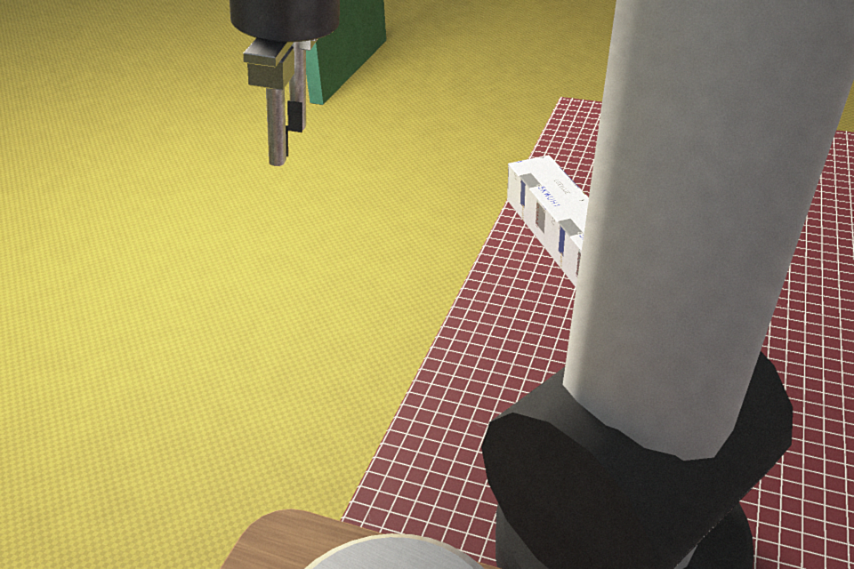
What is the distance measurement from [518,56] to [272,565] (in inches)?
124.90

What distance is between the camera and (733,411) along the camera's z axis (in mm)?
363

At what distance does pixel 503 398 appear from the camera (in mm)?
579

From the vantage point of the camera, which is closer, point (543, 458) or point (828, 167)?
point (543, 458)

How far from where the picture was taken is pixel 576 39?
3455mm

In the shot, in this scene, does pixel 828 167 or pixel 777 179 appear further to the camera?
pixel 828 167

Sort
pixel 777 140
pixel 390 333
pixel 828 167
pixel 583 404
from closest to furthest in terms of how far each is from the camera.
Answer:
pixel 777 140
pixel 583 404
pixel 828 167
pixel 390 333

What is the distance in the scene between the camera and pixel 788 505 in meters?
0.50

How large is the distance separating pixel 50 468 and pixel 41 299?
0.61 metres

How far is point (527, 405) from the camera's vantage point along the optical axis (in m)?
0.39

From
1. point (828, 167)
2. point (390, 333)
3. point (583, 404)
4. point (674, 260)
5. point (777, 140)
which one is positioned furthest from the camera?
point (390, 333)

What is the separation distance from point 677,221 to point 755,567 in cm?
27.3

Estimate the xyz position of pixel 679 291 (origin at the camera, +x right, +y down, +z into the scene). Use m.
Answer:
(0.091, 0.002, 0.305)

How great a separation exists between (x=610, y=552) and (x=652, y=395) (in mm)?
82

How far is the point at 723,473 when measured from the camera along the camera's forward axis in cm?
37.6

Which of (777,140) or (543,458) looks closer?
(777,140)

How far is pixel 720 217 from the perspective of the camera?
0.929ft

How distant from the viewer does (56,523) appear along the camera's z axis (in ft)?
5.42

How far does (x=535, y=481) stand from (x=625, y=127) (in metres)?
0.18

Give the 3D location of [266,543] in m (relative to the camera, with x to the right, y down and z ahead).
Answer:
(-0.072, 0.117, 0.379)

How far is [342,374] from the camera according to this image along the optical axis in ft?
6.40

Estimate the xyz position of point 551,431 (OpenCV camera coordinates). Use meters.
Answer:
(0.054, 0.064, 0.368)

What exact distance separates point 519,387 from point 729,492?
0.22 m
